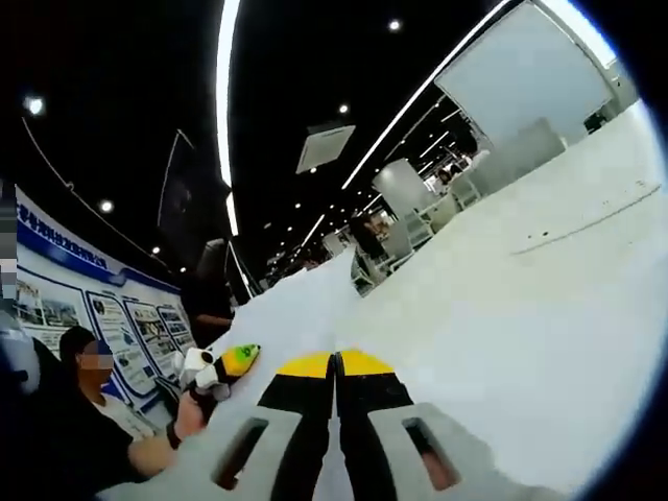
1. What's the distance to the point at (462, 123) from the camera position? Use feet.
6.8 ft
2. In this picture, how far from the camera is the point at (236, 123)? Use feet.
7.1 ft
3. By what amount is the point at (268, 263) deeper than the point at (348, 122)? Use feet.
6.5 ft
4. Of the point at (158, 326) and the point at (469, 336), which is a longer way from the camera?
the point at (158, 326)
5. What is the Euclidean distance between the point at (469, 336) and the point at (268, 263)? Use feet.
16.9 ft
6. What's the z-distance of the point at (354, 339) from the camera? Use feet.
1.3 ft
